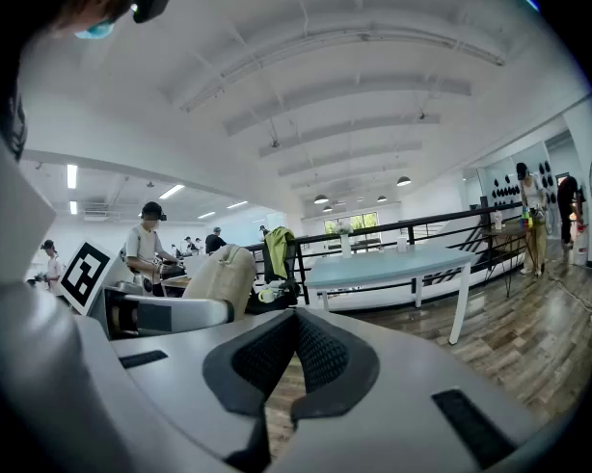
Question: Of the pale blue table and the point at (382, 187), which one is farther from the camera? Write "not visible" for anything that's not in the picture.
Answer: point at (382, 187)

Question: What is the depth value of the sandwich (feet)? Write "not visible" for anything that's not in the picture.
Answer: not visible

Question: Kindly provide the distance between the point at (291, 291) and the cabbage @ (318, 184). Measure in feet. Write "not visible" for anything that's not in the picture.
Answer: not visible

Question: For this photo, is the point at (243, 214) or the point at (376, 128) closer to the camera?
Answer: point at (376, 128)

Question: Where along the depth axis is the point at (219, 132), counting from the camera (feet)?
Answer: 8.2

